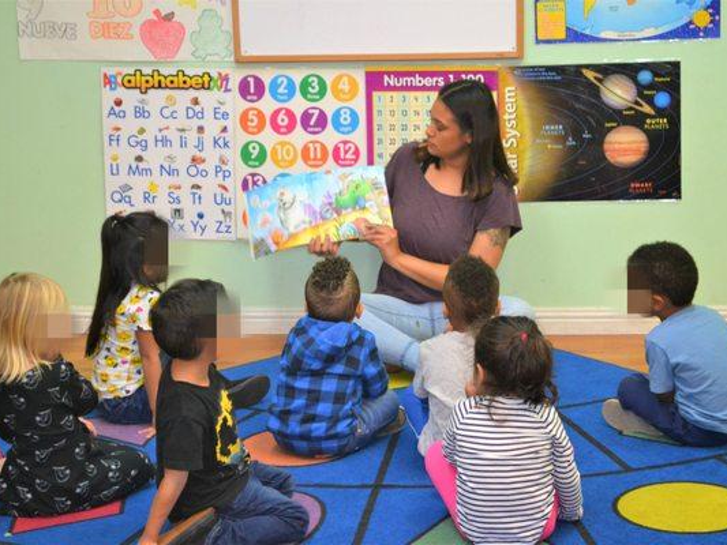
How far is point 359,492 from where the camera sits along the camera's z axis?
226 cm

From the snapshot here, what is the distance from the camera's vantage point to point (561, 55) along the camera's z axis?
3591mm

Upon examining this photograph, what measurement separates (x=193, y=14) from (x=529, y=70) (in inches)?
53.3

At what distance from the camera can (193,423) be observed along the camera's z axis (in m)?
1.84

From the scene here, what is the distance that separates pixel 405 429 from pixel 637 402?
26.6 inches

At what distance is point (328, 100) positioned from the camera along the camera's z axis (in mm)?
3652

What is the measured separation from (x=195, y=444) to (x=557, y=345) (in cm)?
210

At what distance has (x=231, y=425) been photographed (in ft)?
6.44

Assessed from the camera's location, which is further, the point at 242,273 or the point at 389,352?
the point at 242,273

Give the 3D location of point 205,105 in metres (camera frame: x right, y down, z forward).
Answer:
(-0.64, -0.67, 3.68)

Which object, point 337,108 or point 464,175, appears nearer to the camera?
point 464,175

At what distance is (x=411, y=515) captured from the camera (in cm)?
213

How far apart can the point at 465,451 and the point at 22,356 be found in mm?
1046

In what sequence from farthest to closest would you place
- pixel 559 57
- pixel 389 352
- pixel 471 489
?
pixel 559 57 > pixel 389 352 > pixel 471 489

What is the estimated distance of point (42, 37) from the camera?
3700 millimetres

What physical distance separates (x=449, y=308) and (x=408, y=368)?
2.45 feet

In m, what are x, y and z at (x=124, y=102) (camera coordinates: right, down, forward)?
(-0.97, -0.69, 3.70)

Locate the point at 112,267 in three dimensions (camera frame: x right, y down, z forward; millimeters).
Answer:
(-736, -14, 2667)

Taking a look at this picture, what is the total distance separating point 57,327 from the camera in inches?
85.3

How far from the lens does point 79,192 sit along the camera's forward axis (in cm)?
381

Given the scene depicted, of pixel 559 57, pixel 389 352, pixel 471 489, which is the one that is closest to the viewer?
pixel 471 489

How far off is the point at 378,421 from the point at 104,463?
2.50 ft
